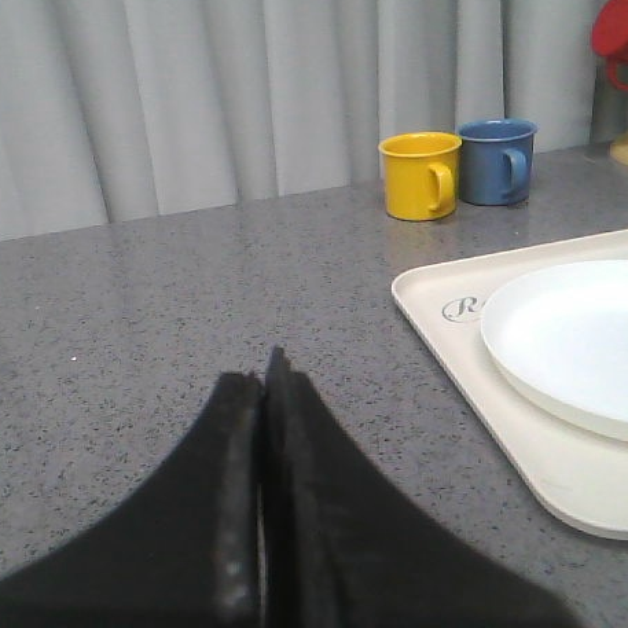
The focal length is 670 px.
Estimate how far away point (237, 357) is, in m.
0.47
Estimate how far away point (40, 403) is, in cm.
44.4
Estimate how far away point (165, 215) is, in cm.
75.3
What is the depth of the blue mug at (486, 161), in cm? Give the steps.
Actual size ≈ 6.3 cm
Edges: (461, 161), (531, 161)
Apparent size = 531 - 461 = 70 px
Depth = focal length · actual size / apparent size = 670 · 6.3 / 70 = 60.3 cm
